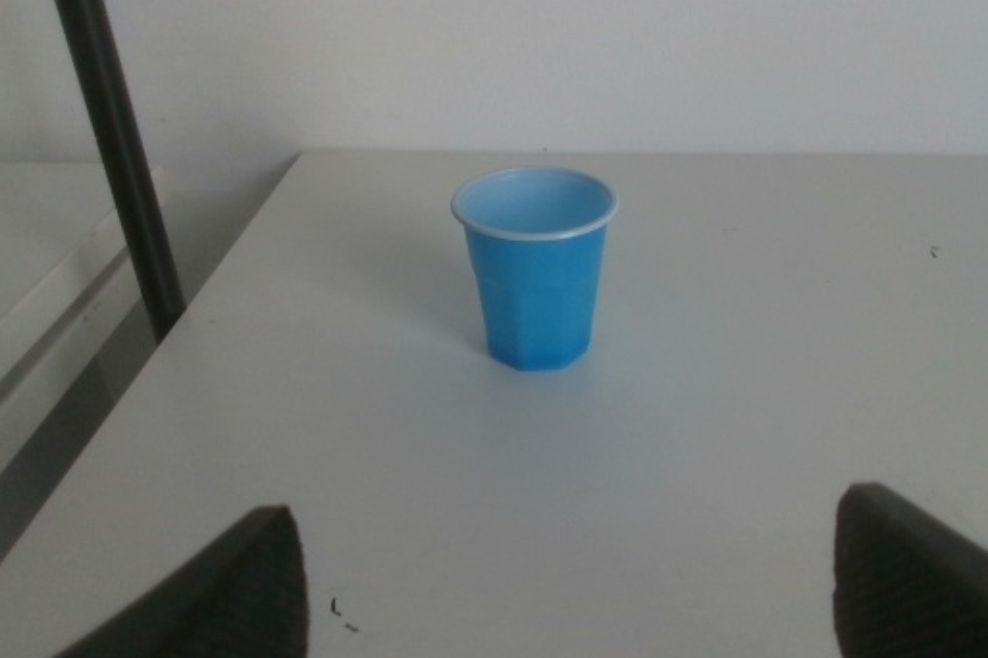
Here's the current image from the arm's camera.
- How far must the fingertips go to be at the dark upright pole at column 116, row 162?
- 375 mm.
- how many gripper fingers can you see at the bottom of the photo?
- there are two gripper fingers.
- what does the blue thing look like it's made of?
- it looks like it's made of plastic.
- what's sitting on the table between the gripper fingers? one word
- cup
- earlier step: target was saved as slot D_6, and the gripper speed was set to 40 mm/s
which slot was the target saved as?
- slot D_6
